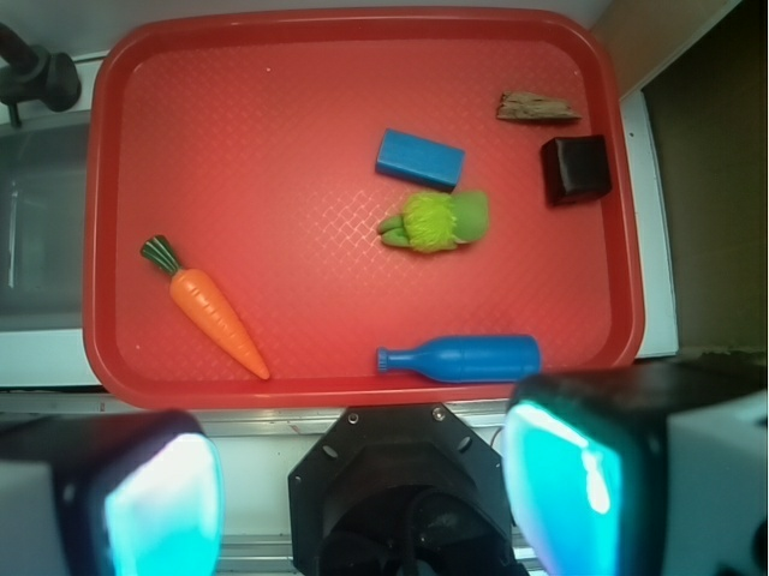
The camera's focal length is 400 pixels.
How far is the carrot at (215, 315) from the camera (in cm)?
31.2
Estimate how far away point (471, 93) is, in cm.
33.3
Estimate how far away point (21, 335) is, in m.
0.311
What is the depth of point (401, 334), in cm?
31.2
